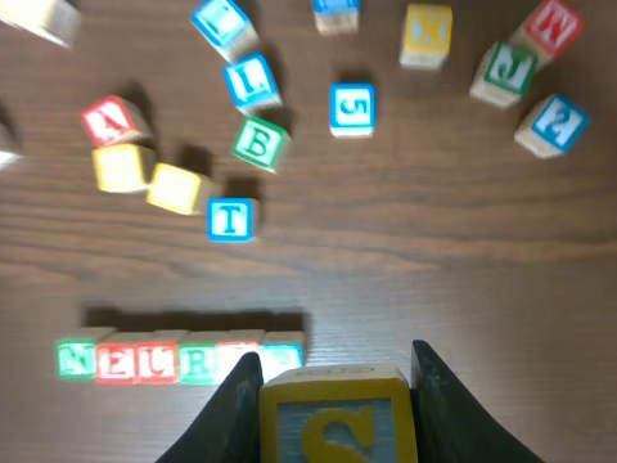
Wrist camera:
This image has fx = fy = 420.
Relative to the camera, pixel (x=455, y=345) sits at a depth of 31.8cm.
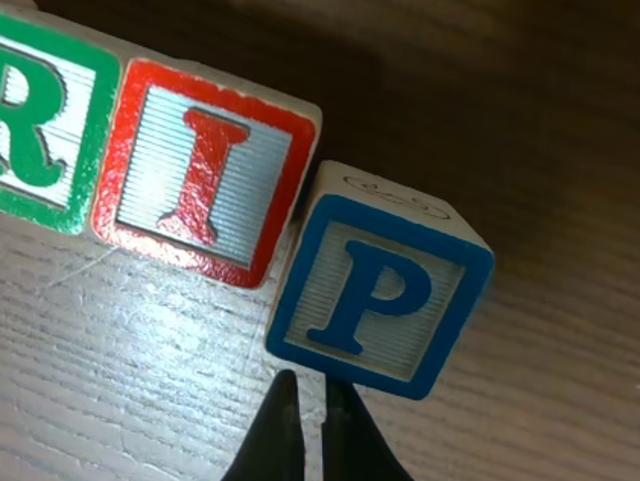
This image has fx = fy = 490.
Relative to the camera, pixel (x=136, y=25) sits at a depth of 9.6cm.
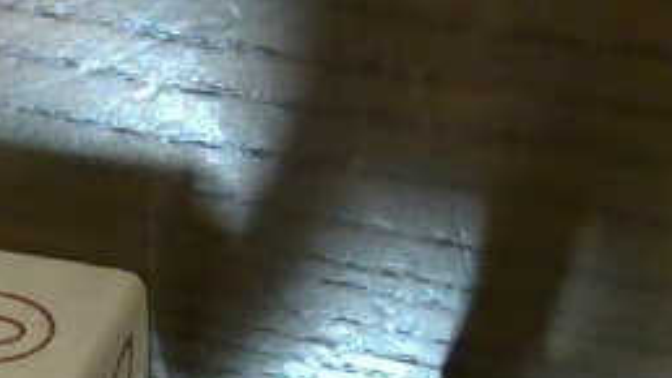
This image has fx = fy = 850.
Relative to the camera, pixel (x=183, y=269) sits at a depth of 9.4cm.
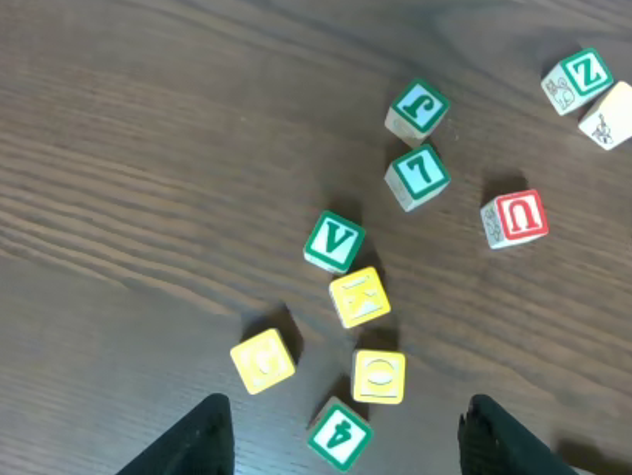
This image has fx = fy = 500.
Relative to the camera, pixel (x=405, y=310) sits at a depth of 33.6cm.
